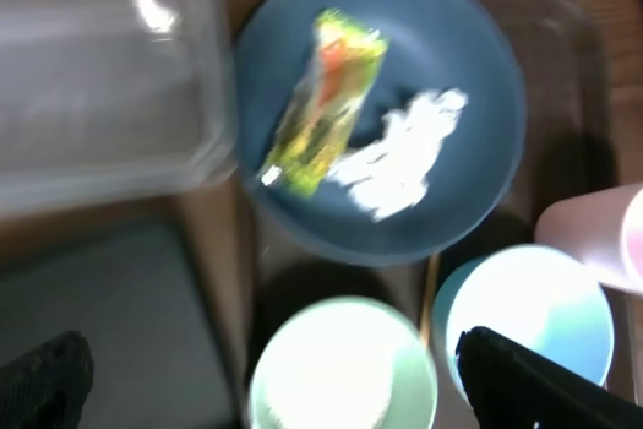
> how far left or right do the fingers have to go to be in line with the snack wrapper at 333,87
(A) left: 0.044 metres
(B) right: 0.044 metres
B
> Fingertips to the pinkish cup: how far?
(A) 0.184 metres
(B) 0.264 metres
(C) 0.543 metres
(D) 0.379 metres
B
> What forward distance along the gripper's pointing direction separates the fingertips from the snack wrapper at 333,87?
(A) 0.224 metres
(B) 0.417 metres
A
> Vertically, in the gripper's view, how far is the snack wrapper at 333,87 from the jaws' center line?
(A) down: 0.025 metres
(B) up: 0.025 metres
B
